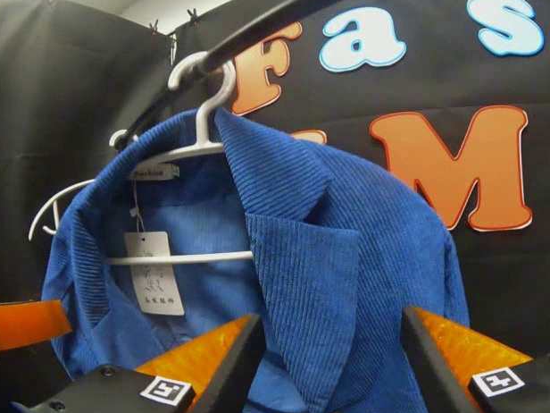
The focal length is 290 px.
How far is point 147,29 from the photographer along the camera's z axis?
85.5 centimetres

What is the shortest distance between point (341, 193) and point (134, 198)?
18.5cm

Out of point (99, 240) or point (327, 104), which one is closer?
point (99, 240)

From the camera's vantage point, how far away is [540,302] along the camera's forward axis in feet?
1.44

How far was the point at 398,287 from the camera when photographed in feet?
0.69

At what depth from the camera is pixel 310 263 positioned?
0.639ft

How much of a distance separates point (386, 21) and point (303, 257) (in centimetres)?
74.6

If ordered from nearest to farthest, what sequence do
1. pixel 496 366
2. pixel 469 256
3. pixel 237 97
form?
pixel 496 366 → pixel 469 256 → pixel 237 97

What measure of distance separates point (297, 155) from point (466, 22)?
701mm

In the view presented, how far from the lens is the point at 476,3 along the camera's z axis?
424mm

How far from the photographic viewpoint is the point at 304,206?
19.4 cm

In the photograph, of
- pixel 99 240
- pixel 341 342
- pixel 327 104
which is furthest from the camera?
pixel 327 104

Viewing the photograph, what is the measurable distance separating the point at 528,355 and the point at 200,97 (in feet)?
4.36

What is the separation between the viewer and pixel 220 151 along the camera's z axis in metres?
0.23

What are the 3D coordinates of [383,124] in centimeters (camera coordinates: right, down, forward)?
(24.6, -21.5, 60.3)

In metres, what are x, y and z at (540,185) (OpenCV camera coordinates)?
(0.578, -0.045, 0.430)

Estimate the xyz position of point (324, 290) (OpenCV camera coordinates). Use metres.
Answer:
(0.034, 0.068, 0.196)

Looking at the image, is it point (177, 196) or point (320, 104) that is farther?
point (320, 104)

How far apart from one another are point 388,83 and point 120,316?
71.0 centimetres

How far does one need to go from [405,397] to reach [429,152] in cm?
54.7

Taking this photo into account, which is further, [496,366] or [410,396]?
[410,396]

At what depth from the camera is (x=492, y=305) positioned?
516 millimetres

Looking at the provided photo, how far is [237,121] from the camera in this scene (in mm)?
216
